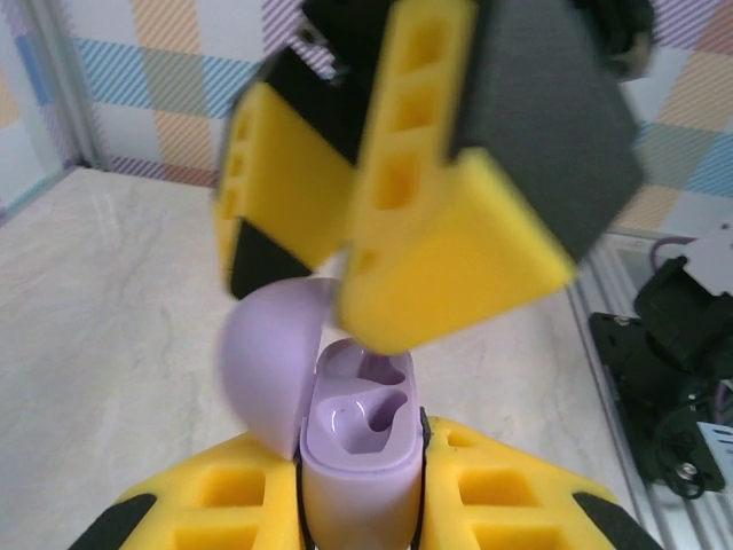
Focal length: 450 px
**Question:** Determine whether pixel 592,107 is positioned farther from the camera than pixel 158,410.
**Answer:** no

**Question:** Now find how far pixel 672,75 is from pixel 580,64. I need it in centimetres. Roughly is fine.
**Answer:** 63 cm

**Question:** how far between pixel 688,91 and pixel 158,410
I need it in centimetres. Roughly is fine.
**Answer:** 71 cm

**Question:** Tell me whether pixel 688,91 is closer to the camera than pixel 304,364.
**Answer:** no

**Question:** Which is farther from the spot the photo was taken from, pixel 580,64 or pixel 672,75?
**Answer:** pixel 672,75

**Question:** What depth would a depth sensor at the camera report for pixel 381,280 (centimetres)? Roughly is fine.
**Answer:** 7 cm

